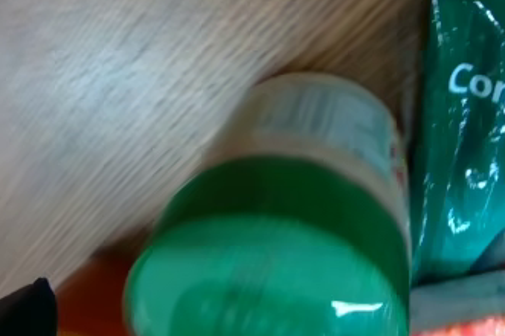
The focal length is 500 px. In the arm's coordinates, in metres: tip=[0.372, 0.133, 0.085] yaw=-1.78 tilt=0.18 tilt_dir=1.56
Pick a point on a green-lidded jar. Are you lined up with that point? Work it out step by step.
Green-lidded jar: pixel (266, 287)
Going straight down, the gripper lands at: (303, 269)
Offset right in the picture: about -0.008 m
Offset up in the picture: about -0.006 m
Picture right, in the arm's axes = (cos(yaw), sin(yaw)) = (cos(-1.78), sin(-1.78)) = (-0.208, -0.978)
Picture up, in the arm's axes = (-sin(yaw), cos(yaw)) = (0.978, -0.208)
Move = offset right * picture right + offset up * picture up = -0.008 * (-0.208, -0.978) + (-0.006) * (0.978, -0.208) = (-0.004, 0.009) m
Goal = tip + move = (0.372, 0.133) + (-0.004, 0.009) = (0.368, 0.142) m
Length of the move = sqrt((-0.004)^2 + 0.009^2) = 0.010 m
Lined up (within 0.02 m)? 0.010 < 0.02, so yes
